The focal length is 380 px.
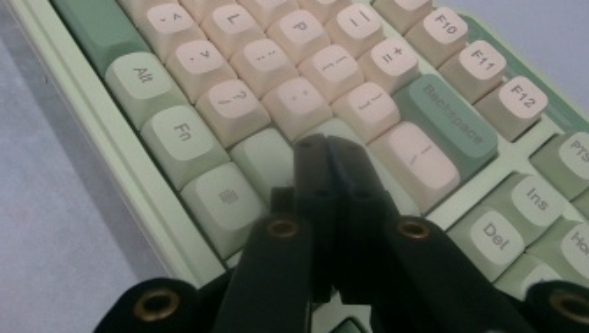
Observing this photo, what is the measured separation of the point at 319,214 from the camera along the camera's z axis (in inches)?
3.04

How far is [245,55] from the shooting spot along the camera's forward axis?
0.408 ft

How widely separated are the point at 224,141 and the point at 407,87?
6.5 cm

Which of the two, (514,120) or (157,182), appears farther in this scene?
(514,120)

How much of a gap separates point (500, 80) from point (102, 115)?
135 millimetres

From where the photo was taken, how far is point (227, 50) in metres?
0.128

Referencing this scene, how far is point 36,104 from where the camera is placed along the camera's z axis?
0.134 meters

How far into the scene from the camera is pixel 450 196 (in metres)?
0.121

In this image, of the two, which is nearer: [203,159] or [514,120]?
[203,159]

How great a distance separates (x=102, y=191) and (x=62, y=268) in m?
0.026

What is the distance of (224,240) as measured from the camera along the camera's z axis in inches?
3.91

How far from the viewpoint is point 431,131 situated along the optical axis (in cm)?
12.3

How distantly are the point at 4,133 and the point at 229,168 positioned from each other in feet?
0.271

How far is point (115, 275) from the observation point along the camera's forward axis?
114 millimetres

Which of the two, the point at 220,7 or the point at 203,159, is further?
the point at 220,7

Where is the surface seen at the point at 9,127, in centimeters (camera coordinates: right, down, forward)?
(-9.6, -1.3, 12.8)

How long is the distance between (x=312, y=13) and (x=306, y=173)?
8.1cm

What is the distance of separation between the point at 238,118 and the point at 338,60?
0.138ft

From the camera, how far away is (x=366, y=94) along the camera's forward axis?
126 millimetres

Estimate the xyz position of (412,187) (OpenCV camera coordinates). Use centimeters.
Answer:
(3.6, 0.6, 11.6)

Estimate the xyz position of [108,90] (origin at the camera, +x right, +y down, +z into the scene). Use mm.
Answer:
(-59, -24, 120)
